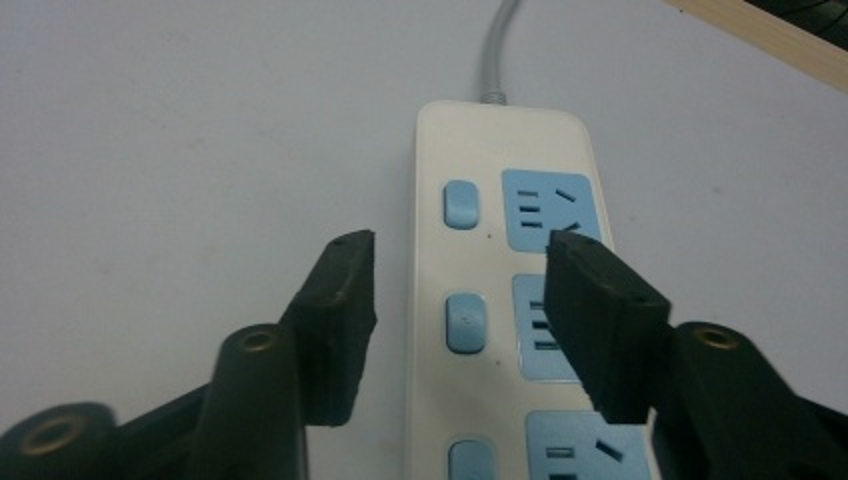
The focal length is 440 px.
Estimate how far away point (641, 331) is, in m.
0.071
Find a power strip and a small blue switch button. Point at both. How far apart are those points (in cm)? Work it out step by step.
Power strip: at (505, 425), depth ~ 12.0 cm
Small blue switch button: at (461, 191), depth ~ 15.3 cm
Difference across the image ~ 6.9 cm
Depth difference = 15.3 - 12.0 = 3.3 cm
Straight-line distance = sqrt(difference across the image**2 + depth difference**2) = sqrt(6.9**2 + 3.3**2) = 7.6 cm
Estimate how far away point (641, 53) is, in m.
0.255
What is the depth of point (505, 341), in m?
0.131
